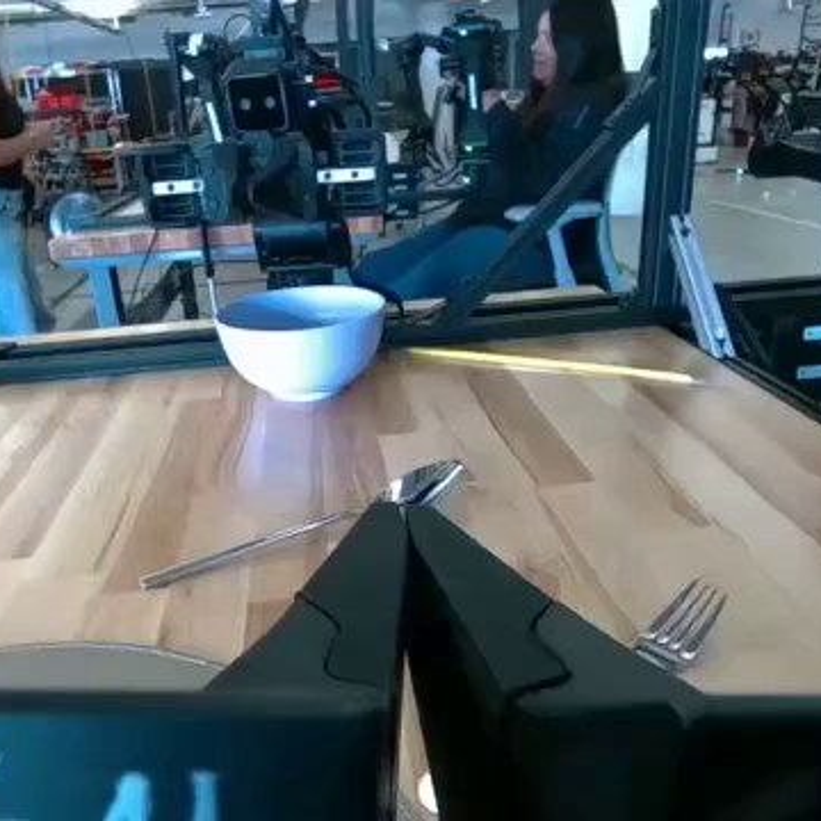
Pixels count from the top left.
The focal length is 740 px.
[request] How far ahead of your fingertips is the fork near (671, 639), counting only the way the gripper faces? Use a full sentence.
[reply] The fingertips would draw even with the fork near (671, 639) after a forward move of 18.5 cm.
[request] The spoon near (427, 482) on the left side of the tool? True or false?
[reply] false
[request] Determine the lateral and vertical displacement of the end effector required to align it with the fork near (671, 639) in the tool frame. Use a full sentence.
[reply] The sideways and vertical offset from the gripper's axis to the fork near (671, 639) is 13.8 cm right and 15.4 cm down.
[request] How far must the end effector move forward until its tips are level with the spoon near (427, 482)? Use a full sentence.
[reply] The remaining forward travel before the fingers are even with the spoon near (427, 482) is 33.0 cm.
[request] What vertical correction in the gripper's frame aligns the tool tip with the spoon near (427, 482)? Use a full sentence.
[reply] The up/down offset of the spoon near (427, 482) from the tool axis, in the gripper's frame, is 14.2 cm down.
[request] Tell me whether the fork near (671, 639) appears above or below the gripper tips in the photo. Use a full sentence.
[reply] The fork near (671, 639) appears below the gripper tips in the photo.
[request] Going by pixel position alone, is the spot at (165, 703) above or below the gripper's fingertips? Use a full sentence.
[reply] In the camera image, the spot at (165, 703) is below the gripper's fingertips.
